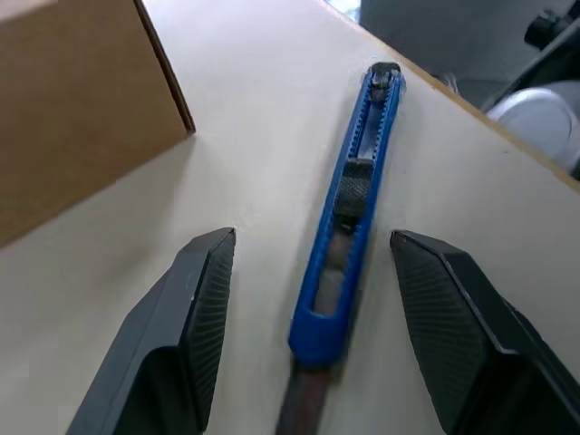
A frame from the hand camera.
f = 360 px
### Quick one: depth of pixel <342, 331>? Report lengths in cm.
9.2 centimetres

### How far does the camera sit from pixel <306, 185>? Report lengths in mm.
127 millimetres

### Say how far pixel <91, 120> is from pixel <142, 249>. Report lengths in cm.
5.2 centimetres

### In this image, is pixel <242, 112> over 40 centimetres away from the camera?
no

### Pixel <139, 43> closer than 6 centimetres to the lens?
no

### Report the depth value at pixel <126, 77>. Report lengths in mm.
127 millimetres

